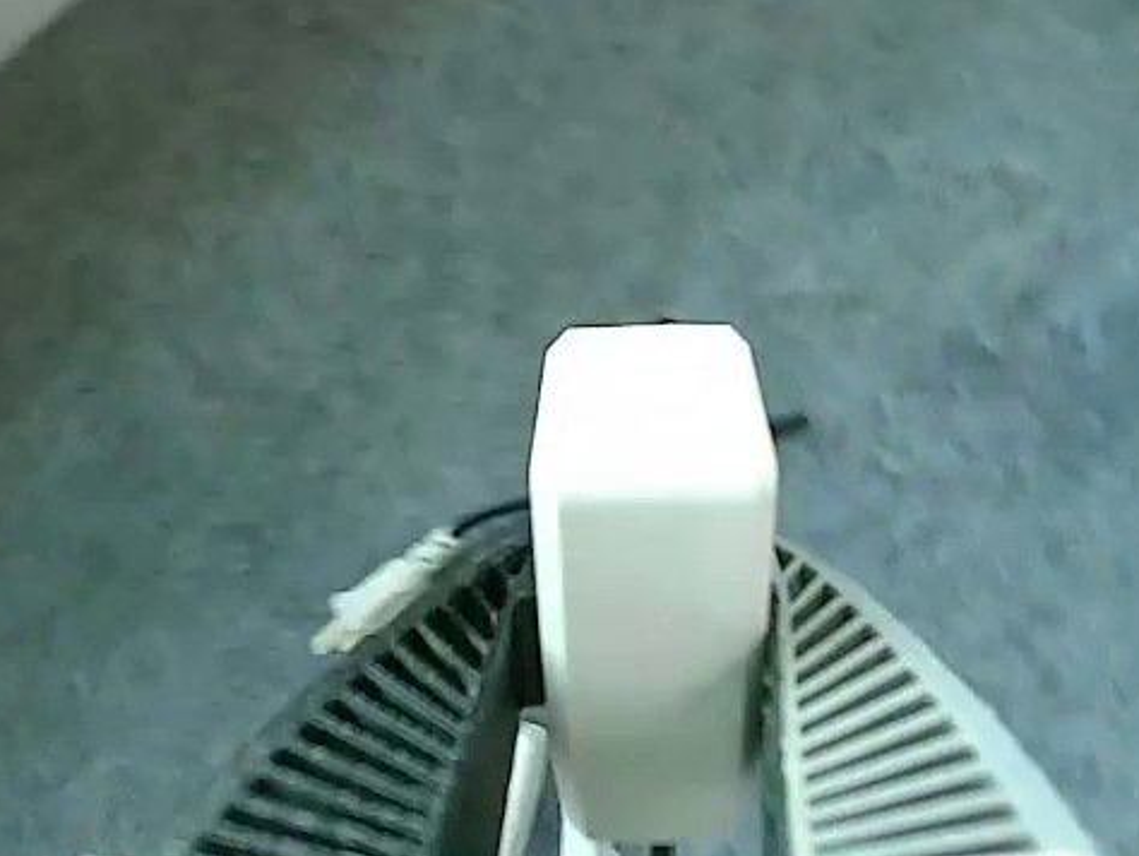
I'm wondering whether the white outlet socket block is less wide than 0.013 m.
Options: Yes | No
Answer:
No
How long is the white outlet socket block, measured along its longest visible side?
Options: 0.12 m | 0.06 m
Answer:
0.06 m
What depth does the camera see the white outlet socket block at?
Options: 0.03 m | 0.05 m | 0.22 m | 0.11 m
Answer:
0.11 m
